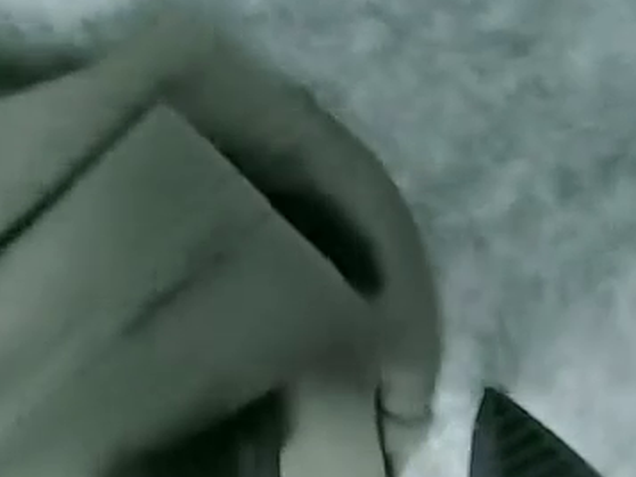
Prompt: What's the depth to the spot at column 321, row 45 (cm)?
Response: 11.8 centimeters

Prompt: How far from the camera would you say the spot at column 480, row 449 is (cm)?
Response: 11.9 centimeters

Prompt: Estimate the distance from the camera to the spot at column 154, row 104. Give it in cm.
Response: 10.4 centimeters

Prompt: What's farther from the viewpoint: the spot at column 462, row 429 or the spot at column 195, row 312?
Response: the spot at column 462, row 429

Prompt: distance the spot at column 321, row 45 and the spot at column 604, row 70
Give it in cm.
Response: 4.1 centimeters

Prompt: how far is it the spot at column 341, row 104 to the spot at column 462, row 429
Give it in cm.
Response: 5.8 centimeters

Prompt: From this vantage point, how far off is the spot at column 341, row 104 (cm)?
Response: 12.0 centimeters

